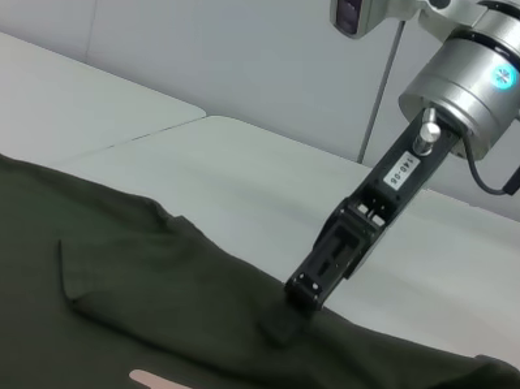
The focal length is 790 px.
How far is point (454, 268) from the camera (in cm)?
65.0
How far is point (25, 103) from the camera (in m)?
0.800
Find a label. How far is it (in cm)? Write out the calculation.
Position in the image: (396, 176)
Opposite edges: (390, 185), (413, 155)
Apparent size = √((413 − 390)² + (185 − 155)²) = 38 px
Physical size ≈ 2.1 cm
Depth = focal length × physical size ÷ apparent size = 790 × 2.1 ÷ 38 = 43.7 cm
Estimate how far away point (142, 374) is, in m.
0.415
